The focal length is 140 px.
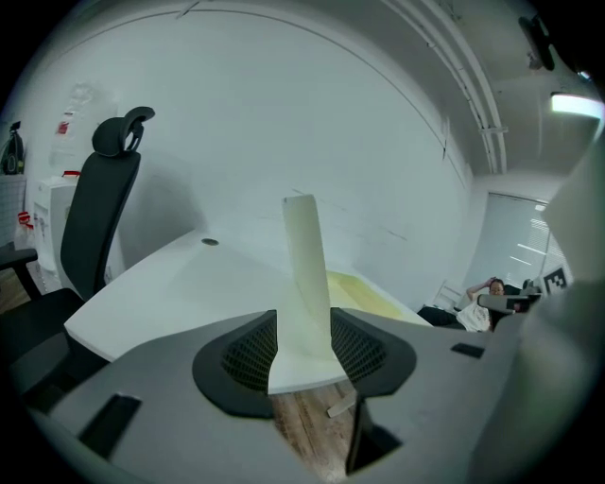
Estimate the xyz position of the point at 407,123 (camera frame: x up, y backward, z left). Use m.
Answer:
(0.900, -0.771, -0.790)

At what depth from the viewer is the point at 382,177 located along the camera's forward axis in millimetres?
806

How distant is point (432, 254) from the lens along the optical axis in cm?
127.9

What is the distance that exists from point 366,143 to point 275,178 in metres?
0.585

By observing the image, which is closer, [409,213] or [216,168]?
[216,168]

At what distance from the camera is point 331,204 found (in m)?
0.744

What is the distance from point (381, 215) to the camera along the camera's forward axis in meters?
0.876

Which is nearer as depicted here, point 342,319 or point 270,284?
point 342,319

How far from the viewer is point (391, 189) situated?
0.855m

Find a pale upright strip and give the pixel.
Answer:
(304, 274)

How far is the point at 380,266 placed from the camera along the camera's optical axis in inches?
39.32

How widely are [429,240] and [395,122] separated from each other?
3.723ft

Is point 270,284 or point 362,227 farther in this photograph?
point 362,227

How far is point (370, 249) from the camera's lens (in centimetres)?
91.6

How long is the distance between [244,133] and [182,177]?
335 mm

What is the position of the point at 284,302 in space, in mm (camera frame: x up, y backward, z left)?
(-160, -343, 53)

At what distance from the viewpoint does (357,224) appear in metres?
0.831

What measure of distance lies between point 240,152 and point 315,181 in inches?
14.77
